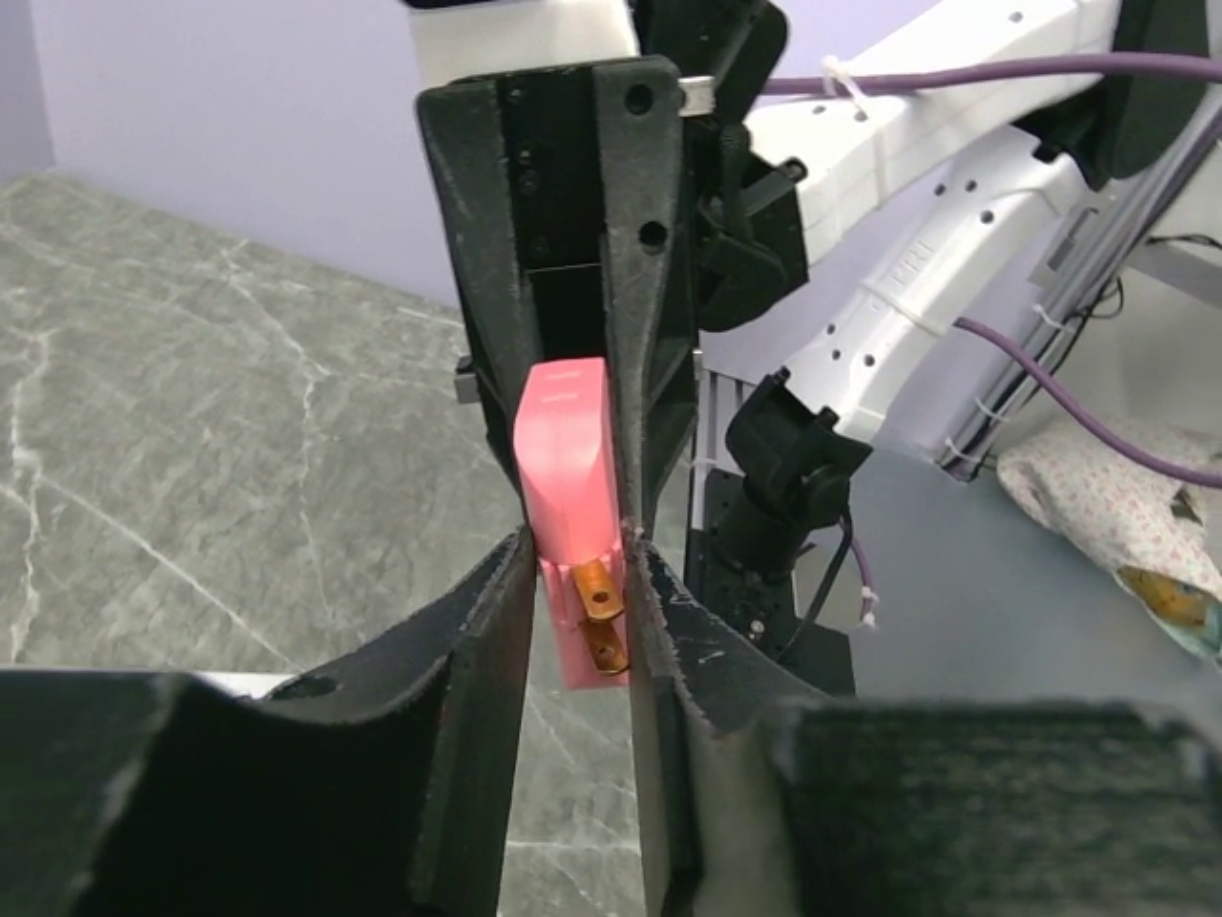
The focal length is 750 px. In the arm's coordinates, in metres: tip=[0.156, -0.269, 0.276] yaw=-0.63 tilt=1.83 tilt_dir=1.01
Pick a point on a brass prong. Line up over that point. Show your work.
Brass prong: at (596, 587)
Going straight down, the gripper lands at: (578, 552)
Offset right in the picture ~ 0.004 m
Offset up in the picture ~ -0.008 m
Picture right, in the arm's axes = (cos(yaw), sin(yaw)) = (cos(-0.63), sin(-0.63)) = (0.808, -0.589)
Picture up, in the arm's axes = (-sin(yaw), cos(yaw)) = (0.589, 0.808)
Move = offset right * picture right + offset up * picture up = 0.004 * (0.808, -0.589) + (-0.008) * (0.589, 0.808) = (-0.001, -0.009) m
Goal = tip + move = (0.156, -0.269) + (-0.001, -0.009) = (0.155, -0.278) m
Length of the move = sqrt((-0.001)**2 + (-0.009)**2) = 0.009 m
Lined up before moving (within 0.02 m)? 0.009 < 0.02, so yes
